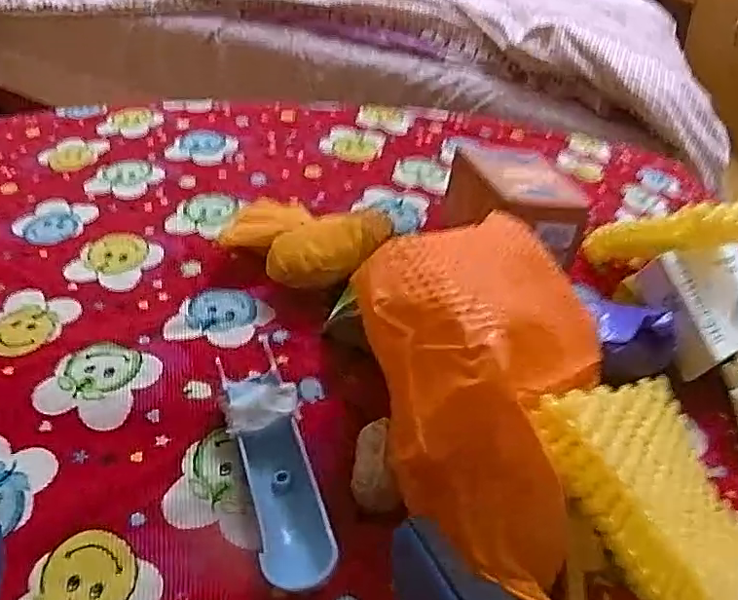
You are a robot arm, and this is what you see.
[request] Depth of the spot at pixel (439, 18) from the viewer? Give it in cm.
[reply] 93 centimetres or so.
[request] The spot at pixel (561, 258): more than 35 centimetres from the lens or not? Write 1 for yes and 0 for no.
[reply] 0
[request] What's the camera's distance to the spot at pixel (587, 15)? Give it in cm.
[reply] 133 centimetres.
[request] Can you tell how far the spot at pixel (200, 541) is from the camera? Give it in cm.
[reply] About 15 centimetres from the camera.
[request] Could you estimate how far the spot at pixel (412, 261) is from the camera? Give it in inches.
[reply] The depth is 6 inches.
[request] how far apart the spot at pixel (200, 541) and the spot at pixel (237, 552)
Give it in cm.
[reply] Around 1 centimetre.
